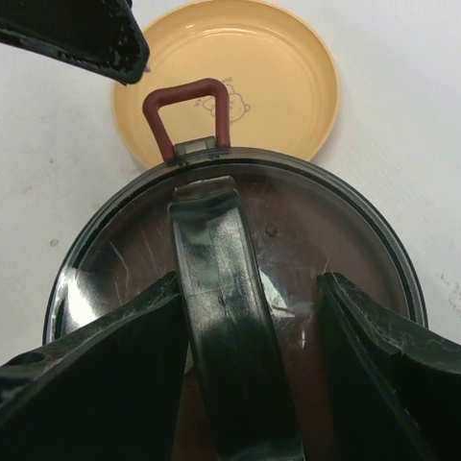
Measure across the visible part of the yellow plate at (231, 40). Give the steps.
True size ~ 19.9 cm
Edges: (115, 86), (337, 76)
Size in the image = sqrt((337 - 115)**2 + (86 - 76)**2) = 222 px
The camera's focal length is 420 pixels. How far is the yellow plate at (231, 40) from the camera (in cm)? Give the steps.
Distance from the camera = focal length * true size / size in the image = 420 * 19.9 / 222 = 37.6 cm
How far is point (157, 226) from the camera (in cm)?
16.9
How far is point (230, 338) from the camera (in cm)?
11.7
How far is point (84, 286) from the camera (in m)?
0.161
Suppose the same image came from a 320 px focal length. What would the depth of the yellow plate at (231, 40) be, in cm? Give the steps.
Distance from the camera = focal length * true size / size in the image = 320 * 19.9 / 222 = 28.7 cm
